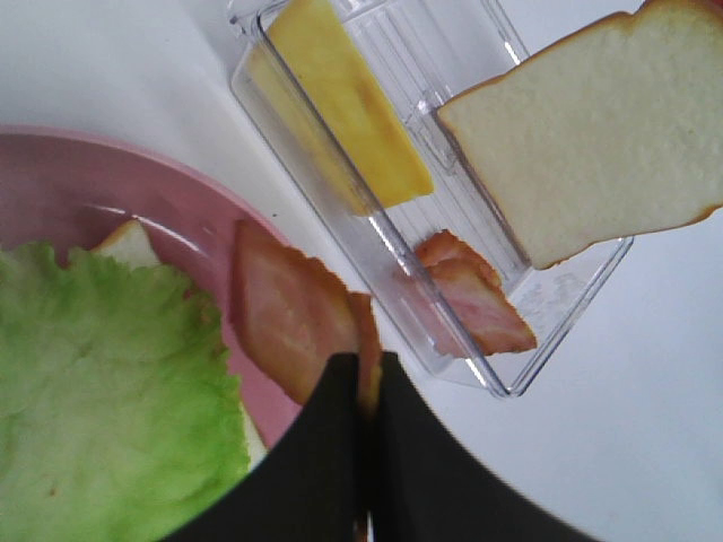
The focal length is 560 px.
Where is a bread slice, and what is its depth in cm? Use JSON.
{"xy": [593, 143], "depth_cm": 26.6}
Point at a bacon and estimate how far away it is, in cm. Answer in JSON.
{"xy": [458, 270], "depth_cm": 20.7}
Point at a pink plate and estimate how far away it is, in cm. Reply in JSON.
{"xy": [71, 185], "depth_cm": 19.6}
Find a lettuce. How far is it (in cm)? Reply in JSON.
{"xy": [121, 418], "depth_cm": 18.0}
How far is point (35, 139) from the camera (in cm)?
18.0
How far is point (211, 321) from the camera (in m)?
0.20
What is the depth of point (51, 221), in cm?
19.6
